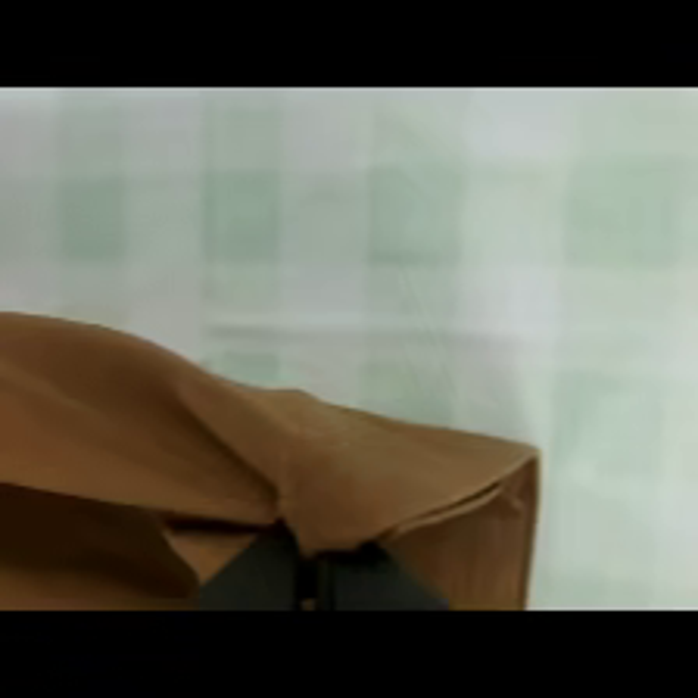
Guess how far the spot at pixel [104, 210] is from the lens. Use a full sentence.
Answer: The z-distance from the camera to the spot at pixel [104, 210] is 360 mm.
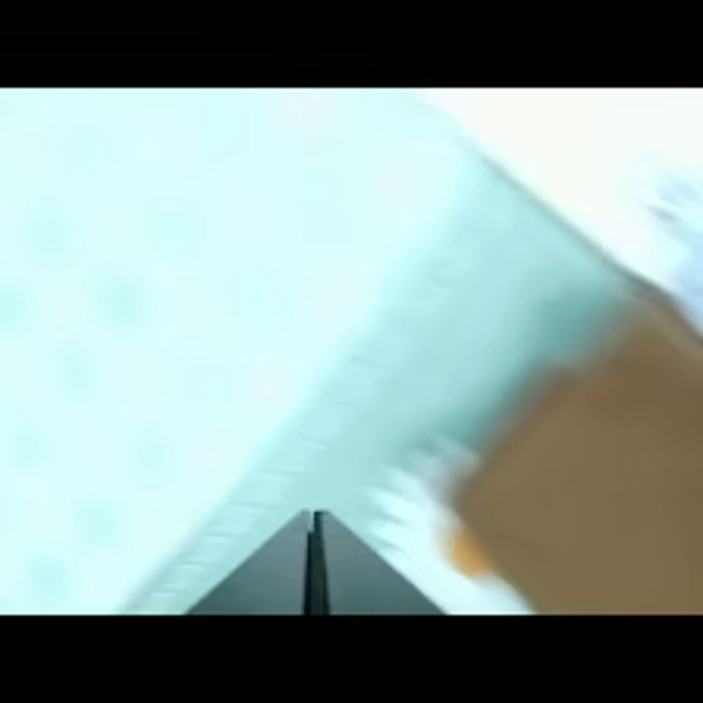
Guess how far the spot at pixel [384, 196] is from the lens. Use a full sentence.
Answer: The z-distance from the camera to the spot at pixel [384, 196] is 475 mm.
